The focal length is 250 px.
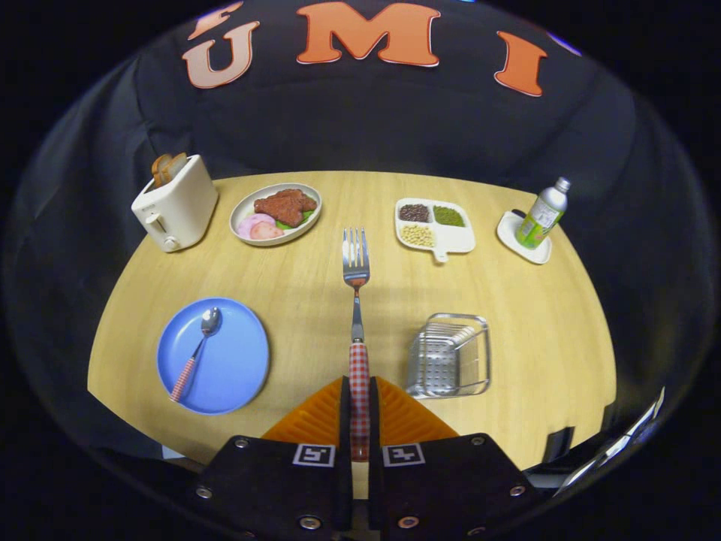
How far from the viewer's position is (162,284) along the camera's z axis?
15.11 inches

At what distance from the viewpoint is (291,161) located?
27.00 inches

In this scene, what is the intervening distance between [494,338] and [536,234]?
0.822 feet

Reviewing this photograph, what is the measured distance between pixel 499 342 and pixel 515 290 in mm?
117

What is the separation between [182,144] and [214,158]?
0.587ft

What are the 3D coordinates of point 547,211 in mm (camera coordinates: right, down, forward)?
(331, -125, 333)

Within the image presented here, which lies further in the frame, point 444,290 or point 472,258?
point 472,258

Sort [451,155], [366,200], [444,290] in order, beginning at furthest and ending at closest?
[451,155]
[366,200]
[444,290]

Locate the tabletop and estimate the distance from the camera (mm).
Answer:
[534,315], 334 mm

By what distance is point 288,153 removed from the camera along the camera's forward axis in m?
0.658

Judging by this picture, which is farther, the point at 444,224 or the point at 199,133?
the point at 199,133

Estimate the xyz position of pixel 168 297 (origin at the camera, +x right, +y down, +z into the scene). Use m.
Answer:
(-0.368, 0.055, 0.364)

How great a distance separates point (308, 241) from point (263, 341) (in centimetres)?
22.6

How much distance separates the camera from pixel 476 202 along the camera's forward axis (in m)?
0.525

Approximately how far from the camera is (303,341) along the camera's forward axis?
1.068 feet

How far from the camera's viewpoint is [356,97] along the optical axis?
1.526ft

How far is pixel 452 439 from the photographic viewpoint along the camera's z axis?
6.3 cm

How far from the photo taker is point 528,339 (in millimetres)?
310
